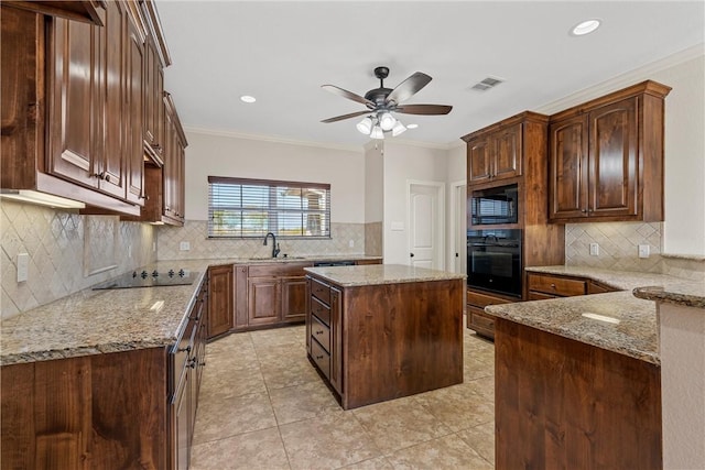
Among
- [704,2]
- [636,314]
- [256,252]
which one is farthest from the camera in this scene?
[256,252]

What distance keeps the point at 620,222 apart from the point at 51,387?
4043 mm

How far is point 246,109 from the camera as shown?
385 cm

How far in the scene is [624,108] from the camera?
110 inches

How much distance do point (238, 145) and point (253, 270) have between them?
6.09ft

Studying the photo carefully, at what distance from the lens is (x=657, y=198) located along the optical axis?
108 inches

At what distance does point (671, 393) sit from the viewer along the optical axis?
0.81m

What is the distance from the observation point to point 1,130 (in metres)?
0.86

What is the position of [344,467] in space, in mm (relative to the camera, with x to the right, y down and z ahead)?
(-44, 1241, 1764)

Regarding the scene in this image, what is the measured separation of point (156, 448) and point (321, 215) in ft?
14.0

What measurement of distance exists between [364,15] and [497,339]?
2137 mm

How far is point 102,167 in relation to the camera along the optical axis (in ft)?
4.09

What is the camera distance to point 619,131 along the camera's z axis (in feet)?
9.27

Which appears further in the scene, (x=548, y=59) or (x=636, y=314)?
(x=548, y=59)

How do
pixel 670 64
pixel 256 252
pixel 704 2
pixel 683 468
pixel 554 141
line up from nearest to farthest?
pixel 683 468
pixel 704 2
pixel 670 64
pixel 554 141
pixel 256 252

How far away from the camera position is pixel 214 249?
181 inches

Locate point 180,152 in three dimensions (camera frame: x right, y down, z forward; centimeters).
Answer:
(-199, -95, 381)

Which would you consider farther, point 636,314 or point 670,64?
point 670,64

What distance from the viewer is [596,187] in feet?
9.86

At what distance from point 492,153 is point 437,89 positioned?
0.97 metres

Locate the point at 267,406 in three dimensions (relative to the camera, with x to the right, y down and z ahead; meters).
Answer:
(-0.61, 1.23, 2.37)

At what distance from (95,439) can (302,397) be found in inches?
64.1

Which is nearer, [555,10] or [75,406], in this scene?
[75,406]
